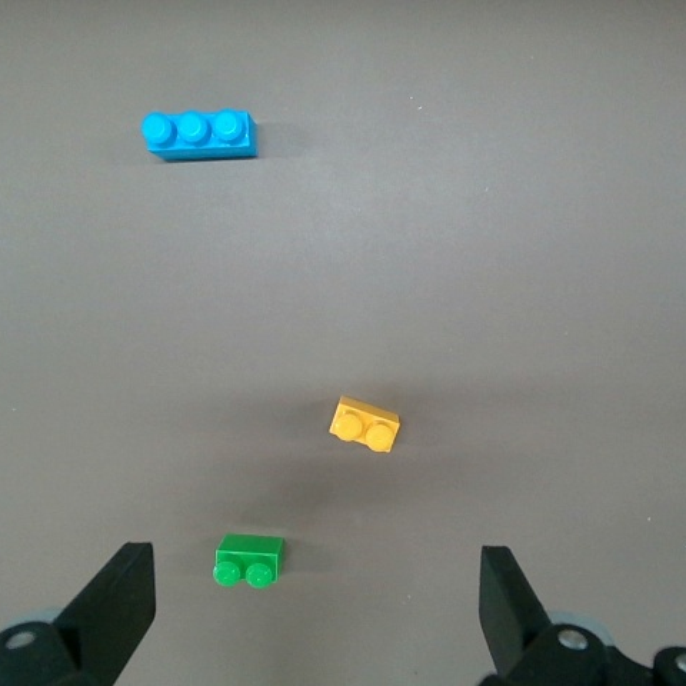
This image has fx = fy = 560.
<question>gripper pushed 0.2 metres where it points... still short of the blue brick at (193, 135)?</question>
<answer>yes</answer>
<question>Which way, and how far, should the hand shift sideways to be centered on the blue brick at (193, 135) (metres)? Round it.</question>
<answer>left: 0.13</answer>
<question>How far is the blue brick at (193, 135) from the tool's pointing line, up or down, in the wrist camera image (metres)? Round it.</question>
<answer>up: 0.22</answer>
